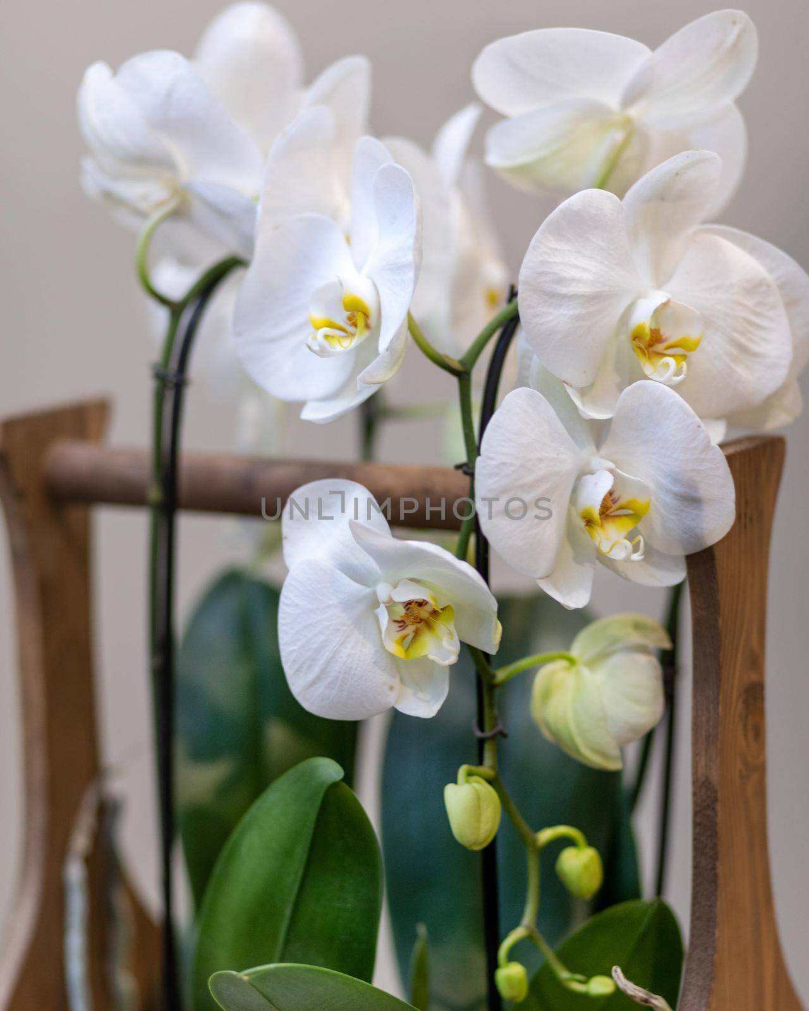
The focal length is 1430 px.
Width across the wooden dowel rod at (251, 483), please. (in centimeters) That'd be about 2.3 centimeters.
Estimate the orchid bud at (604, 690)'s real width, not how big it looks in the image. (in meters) Just about 0.040 meters.
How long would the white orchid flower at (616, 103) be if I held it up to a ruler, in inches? Probably 3.5 inches.
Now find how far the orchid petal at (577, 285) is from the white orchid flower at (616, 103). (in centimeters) 9.9 centimeters
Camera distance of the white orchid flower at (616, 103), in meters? It's roughly 0.501 meters from the lens.
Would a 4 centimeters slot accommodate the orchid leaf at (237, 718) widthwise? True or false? false
